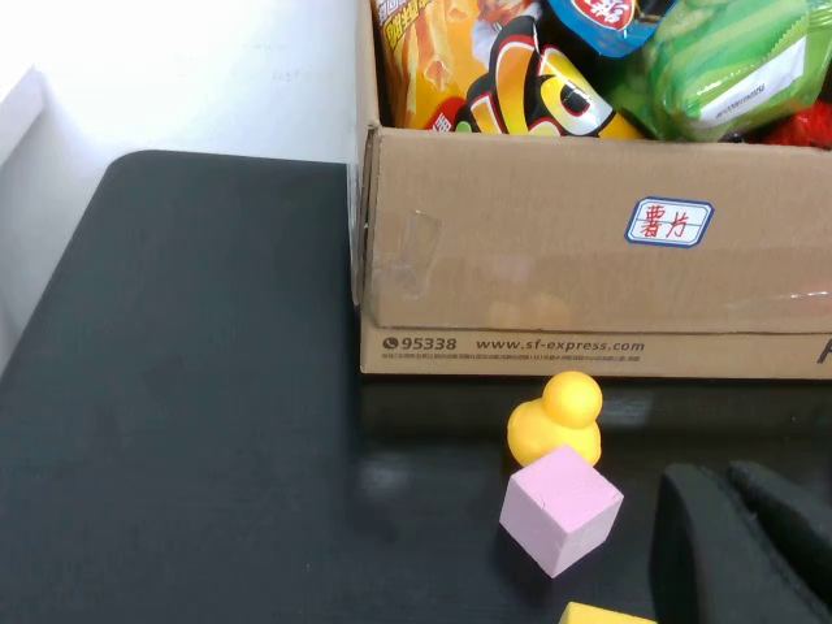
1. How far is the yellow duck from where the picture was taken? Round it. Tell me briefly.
I'd estimate 39 cm.
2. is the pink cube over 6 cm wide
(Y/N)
N
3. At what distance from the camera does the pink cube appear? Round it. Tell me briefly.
About 34 cm from the camera.
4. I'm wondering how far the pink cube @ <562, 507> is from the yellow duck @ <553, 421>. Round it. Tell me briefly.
The distance is about 6 cm.
